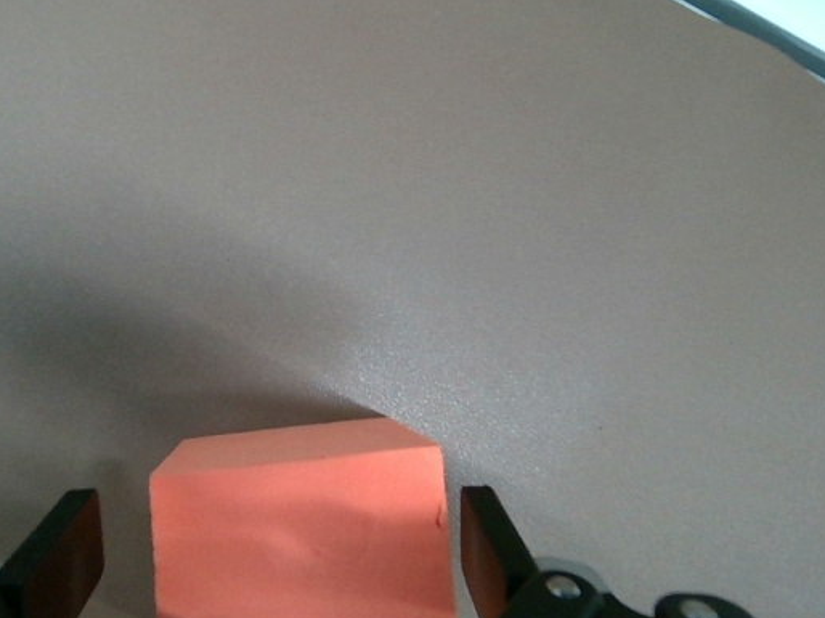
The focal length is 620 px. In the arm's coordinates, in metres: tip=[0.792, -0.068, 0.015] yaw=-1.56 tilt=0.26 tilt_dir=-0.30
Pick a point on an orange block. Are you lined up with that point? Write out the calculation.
Orange block: at (299, 540)
Going straight down, the gripper lands at: (282, 496)
Error right in the image ~ 0.002 m
Error up in the image ~ 0.000 m
Image right, in the arm's axes = (cos(yaw), sin(yaw)) = (cos(-1.56), sin(-1.56)) = (0.011, -1.000)
Image up, in the arm's axes = (-sin(yaw), cos(yaw)) = (1.000, 0.011)
Move = error right * image right + error up * image up = 0.002 * (0.011, -1.000) + 0.000 * (1.000, 0.011) = (0.000, -0.002) m
New position = tip + move = (0.792, -0.068) + (0.000, -0.002) = (0.792, -0.070) m
Length of the move = sqrt(0.000**2 + (-0.002)**2) = 0.002 m
Lined up (within 0.02 m)? 0.002 < 0.02, so yes
